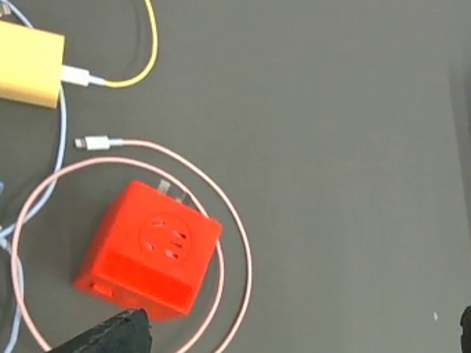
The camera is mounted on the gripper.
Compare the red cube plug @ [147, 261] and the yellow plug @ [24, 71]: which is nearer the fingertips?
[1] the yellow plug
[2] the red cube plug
[2] the red cube plug
